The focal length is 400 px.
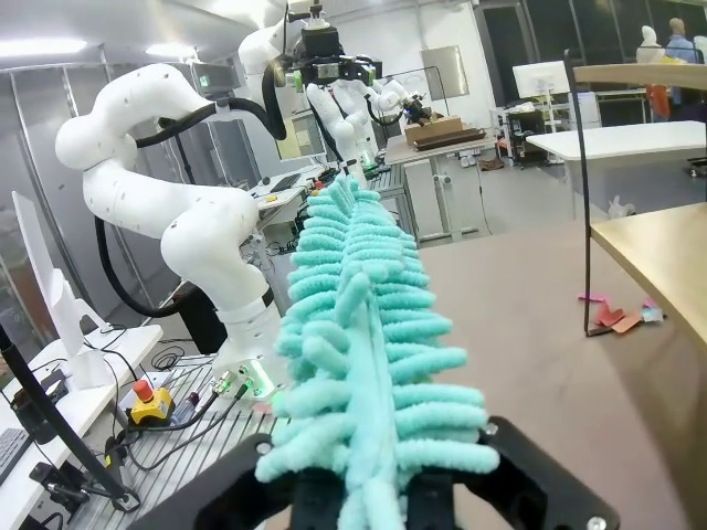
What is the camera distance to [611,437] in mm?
325

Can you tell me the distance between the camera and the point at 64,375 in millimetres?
812

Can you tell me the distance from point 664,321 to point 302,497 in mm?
572

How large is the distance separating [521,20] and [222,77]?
4.915m

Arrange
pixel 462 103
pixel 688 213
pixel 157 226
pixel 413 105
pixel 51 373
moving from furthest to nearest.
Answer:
pixel 462 103 → pixel 413 105 → pixel 51 373 → pixel 157 226 → pixel 688 213

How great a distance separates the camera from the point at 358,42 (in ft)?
17.118

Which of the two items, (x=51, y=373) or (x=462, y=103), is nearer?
(x=51, y=373)

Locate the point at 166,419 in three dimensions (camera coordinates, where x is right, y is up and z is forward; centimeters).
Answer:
(-40.2, -30.7, 74.3)

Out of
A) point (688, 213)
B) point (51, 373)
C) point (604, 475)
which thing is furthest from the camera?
point (51, 373)

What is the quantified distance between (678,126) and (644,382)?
79.14 inches

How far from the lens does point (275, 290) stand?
2328 millimetres

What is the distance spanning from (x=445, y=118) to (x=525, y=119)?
3111mm

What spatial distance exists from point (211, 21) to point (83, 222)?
245.6 cm

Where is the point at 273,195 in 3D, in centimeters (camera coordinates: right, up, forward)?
(-52.1, 50.3, 247.0)

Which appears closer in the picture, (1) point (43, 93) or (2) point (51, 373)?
(2) point (51, 373)

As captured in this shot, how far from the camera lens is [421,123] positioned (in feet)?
7.078

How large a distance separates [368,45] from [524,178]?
3.082 m

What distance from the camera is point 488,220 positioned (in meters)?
3.309

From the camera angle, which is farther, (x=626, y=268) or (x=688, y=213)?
(x=688, y=213)

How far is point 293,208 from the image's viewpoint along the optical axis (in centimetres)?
236.0

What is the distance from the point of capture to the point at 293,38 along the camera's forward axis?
572mm

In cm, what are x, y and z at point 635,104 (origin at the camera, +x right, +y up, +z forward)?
(474.2, 288.2, 508.3)

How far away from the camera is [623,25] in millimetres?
4672
